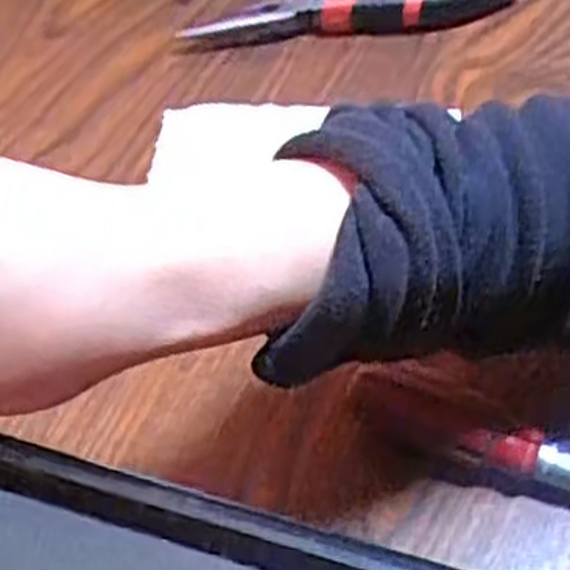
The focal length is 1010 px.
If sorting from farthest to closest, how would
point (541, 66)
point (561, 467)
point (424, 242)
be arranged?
1. point (541, 66)
2. point (561, 467)
3. point (424, 242)

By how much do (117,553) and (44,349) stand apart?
48mm

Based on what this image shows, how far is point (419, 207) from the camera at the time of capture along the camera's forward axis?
24.4 centimetres

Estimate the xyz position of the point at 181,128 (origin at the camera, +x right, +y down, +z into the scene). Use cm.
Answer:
(-4.7, -7.0, 46.7)

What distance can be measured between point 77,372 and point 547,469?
6.25 inches

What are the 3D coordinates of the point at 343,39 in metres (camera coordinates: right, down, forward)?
(0.026, -0.109, 0.463)

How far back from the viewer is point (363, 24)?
47.5 cm

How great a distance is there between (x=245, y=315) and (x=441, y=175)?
0.060 metres

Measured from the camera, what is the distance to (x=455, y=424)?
0.321m

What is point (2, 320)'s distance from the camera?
0.215 metres

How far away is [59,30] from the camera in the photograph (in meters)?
0.489

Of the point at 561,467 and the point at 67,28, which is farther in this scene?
the point at 67,28

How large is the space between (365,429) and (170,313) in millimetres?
115

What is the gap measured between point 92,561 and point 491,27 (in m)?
0.334

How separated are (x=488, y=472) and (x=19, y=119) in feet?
1.077

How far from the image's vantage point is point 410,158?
0.250 metres

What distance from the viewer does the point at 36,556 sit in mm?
224

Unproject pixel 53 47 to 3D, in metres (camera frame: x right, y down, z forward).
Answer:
(-0.109, -0.112, 0.492)

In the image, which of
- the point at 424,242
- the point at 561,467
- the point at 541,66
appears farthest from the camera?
the point at 541,66

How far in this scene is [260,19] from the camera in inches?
18.68

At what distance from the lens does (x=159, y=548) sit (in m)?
0.220

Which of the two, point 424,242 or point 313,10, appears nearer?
point 424,242

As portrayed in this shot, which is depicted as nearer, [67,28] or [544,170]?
[544,170]
